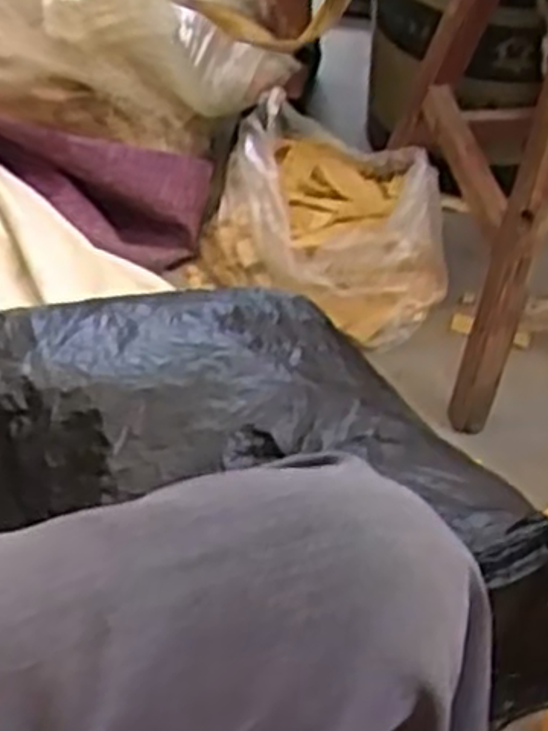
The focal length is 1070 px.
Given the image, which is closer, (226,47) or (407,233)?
(407,233)

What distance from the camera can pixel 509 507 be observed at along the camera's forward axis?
0.667 metres

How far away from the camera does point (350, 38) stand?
5.537 ft

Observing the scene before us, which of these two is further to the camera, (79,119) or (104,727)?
(79,119)

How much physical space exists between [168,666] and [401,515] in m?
0.094

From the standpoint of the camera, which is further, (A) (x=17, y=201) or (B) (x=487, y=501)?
(A) (x=17, y=201)

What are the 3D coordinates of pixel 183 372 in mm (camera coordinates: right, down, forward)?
(-57, 5, 684)

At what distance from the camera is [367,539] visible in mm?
349

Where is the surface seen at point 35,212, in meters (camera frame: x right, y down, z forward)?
(-0.251, -0.160, 1.153)

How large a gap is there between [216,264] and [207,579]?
0.868 meters

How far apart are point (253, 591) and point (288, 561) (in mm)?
15

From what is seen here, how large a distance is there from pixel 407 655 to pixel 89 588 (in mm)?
103

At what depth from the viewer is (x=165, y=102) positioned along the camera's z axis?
1231 millimetres

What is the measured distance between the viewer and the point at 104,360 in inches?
27.30

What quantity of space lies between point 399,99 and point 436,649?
106.3 cm

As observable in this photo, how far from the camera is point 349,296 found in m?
1.104

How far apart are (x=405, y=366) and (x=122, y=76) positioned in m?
0.447

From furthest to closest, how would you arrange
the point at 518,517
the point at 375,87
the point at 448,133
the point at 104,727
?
the point at 375,87 > the point at 448,133 > the point at 518,517 > the point at 104,727

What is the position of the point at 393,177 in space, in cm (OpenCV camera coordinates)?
(13.4, -20.9, 121.1)

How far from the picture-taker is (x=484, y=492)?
0.666m

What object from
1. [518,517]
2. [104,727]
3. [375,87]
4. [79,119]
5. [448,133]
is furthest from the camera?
[375,87]

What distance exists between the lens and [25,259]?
3.671 ft

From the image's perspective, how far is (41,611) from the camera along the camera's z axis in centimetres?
33.1
